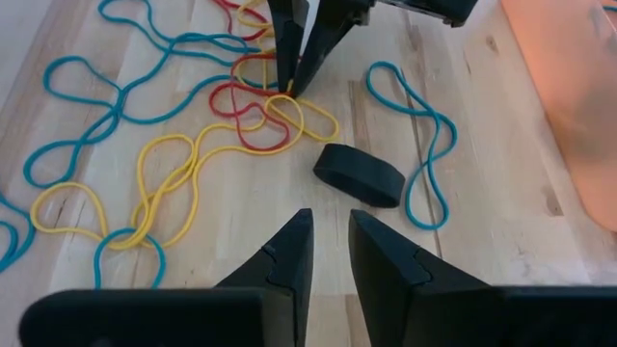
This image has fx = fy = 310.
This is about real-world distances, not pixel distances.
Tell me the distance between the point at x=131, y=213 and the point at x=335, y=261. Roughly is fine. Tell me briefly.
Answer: Somewhere around 127 mm.
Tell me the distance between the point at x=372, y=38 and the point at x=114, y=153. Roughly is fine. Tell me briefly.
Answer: Somewhere around 218 mm.
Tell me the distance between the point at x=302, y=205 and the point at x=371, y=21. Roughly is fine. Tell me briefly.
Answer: Somewhere around 182 mm.
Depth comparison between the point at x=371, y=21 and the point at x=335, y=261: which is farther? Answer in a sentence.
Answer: The point at x=371, y=21 is the more distant one.
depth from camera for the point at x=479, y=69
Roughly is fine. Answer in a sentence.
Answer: It's roughly 253 mm from the lens.
